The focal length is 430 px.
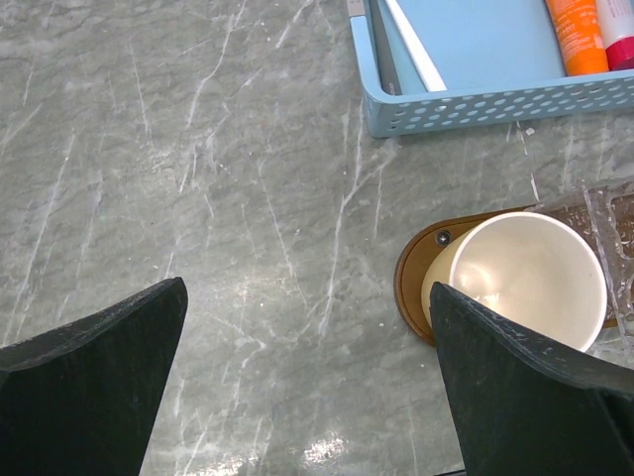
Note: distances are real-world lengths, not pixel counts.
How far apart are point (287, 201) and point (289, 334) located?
106 millimetres

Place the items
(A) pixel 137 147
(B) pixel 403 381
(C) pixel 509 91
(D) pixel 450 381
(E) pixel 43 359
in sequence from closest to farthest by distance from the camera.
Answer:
(E) pixel 43 359 < (D) pixel 450 381 < (C) pixel 509 91 < (B) pixel 403 381 < (A) pixel 137 147

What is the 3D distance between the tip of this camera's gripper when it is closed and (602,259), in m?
0.188

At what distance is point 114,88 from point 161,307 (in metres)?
0.304

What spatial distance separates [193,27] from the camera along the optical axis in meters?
0.374

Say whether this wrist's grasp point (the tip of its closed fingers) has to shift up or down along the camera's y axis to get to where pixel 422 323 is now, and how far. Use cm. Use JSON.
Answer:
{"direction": "down", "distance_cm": 4.4}

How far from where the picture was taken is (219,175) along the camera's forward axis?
1.159ft

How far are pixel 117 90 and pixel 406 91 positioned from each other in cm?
24.6

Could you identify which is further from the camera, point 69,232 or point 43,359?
point 69,232

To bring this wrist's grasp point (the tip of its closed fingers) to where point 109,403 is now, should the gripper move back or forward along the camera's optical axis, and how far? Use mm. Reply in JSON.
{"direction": "back", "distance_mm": 51}

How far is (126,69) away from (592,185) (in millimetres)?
409

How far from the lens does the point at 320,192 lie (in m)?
0.352

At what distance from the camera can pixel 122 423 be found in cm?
10.5

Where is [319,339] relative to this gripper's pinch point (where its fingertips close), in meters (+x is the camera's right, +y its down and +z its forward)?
(0.006, 0.061, 0.184)

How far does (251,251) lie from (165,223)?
0.238ft

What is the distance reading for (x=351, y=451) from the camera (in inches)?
12.63

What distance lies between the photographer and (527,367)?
3.08 inches

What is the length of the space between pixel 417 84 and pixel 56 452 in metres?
0.357

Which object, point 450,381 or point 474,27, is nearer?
point 450,381

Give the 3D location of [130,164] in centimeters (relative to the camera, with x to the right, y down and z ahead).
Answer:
(-15.4, -6.1, 35.4)

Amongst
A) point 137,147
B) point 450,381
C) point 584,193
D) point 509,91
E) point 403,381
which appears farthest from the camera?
point 137,147

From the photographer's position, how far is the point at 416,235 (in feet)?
1.054

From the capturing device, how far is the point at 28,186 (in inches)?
13.75

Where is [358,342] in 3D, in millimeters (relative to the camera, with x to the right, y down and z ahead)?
(32, 82, 334)

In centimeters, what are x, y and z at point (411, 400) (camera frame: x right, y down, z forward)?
(7.3, 12.5, 32.7)

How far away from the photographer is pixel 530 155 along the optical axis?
1.180 ft

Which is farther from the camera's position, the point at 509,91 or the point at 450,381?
the point at 509,91
